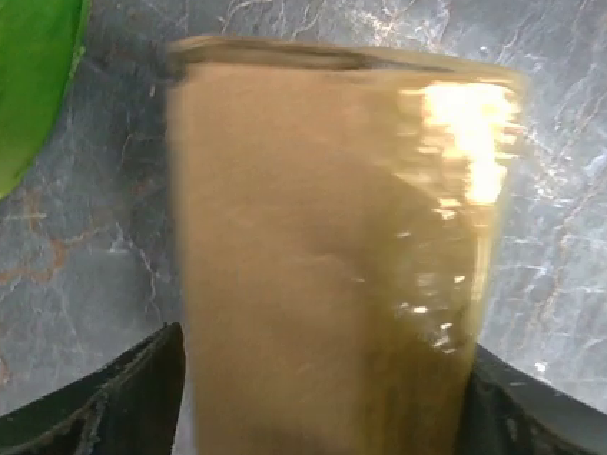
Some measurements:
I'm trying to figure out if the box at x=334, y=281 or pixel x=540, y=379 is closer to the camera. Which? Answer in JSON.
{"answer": "box at x=334, y=281"}

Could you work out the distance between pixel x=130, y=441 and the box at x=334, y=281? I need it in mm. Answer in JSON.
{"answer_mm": 49}

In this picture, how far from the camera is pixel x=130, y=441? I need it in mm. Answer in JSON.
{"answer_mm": 103}

